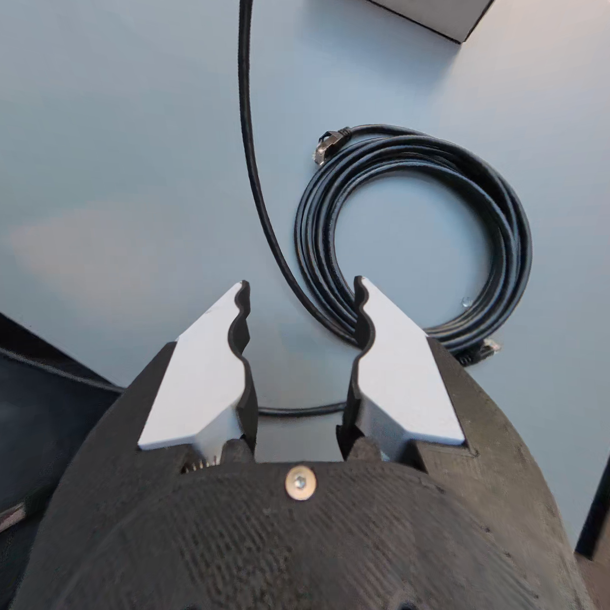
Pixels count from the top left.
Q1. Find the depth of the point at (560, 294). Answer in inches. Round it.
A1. 9 in

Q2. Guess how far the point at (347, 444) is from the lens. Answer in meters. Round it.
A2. 0.18 m

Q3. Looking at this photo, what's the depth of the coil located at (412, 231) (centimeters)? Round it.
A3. 21 cm

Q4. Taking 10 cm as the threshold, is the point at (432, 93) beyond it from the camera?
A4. yes

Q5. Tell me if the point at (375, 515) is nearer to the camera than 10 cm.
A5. yes

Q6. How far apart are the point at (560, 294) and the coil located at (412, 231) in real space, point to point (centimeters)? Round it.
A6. 15 cm

